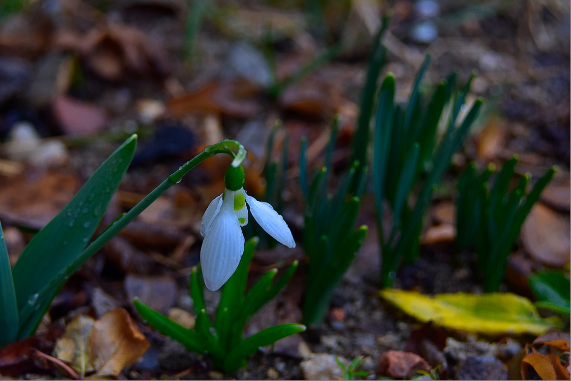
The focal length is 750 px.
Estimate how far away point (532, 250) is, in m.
0.284
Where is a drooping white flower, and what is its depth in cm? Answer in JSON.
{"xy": [231, 233], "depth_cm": 18.4}
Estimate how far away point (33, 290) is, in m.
0.224
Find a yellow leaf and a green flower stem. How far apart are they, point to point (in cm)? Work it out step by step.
Yellow leaf: at (474, 312), depth ~ 25.8 cm
Green flower stem: at (138, 209), depth ~ 19.5 cm
Offset in the image plane ~ 11.3 cm
Depth offset = 25.8 - 19.5 = 6.3 cm
Distance = sqrt(offset in the image plane**2 + depth offset**2) = sqrt(11.3**2 + 6.3**2) = 12.9 cm
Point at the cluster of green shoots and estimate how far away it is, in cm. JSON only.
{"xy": [227, 316], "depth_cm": 22.9}
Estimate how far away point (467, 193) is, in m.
0.269
